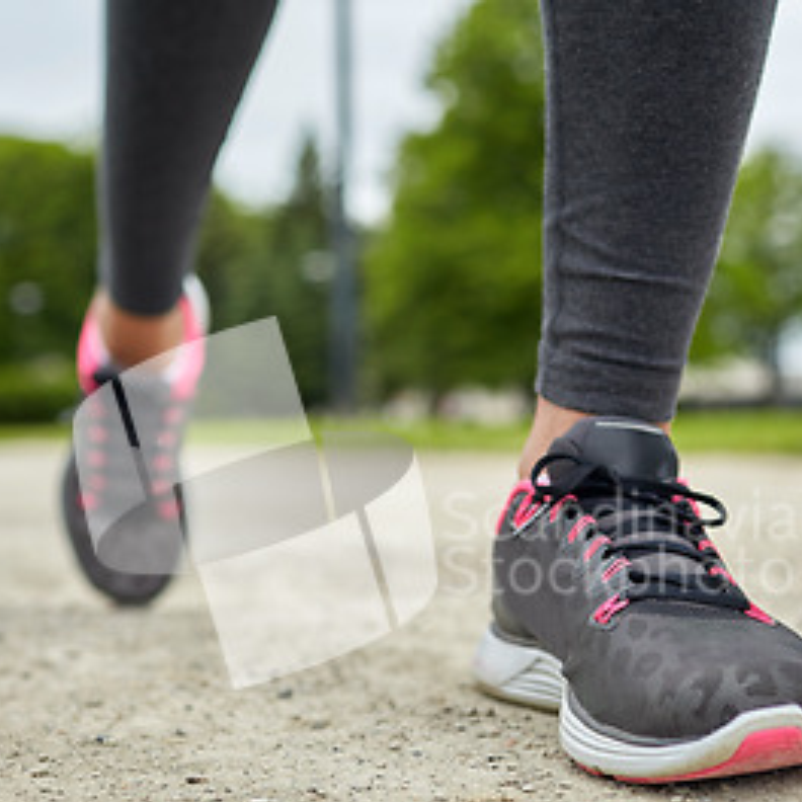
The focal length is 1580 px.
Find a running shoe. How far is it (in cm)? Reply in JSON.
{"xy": [645, 624], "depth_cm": 61.2}
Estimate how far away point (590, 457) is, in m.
0.67
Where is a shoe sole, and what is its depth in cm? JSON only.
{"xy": [666, 757], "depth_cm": 57.2}
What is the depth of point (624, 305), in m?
0.66
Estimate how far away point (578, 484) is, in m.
0.66
